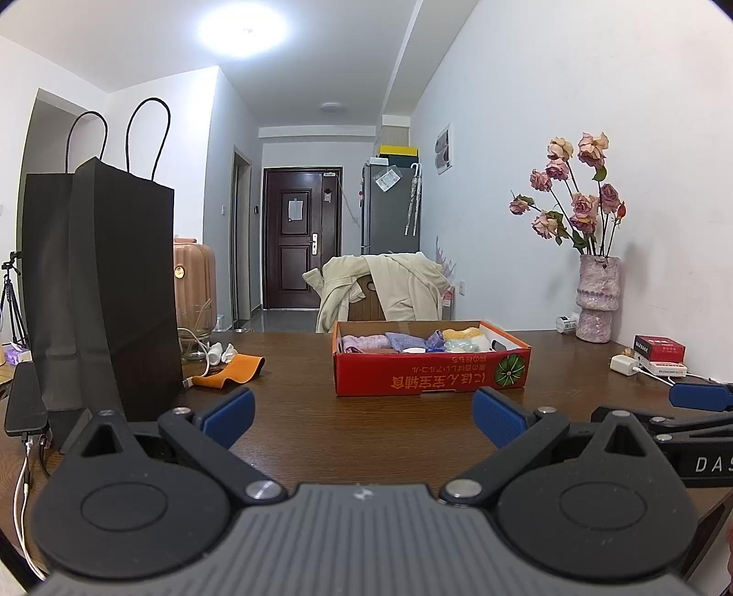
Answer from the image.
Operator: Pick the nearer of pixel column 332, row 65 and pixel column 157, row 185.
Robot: pixel column 157, row 185
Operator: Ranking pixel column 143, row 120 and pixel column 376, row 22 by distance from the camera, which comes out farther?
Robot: pixel column 143, row 120
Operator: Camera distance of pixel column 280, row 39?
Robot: 2.10 m
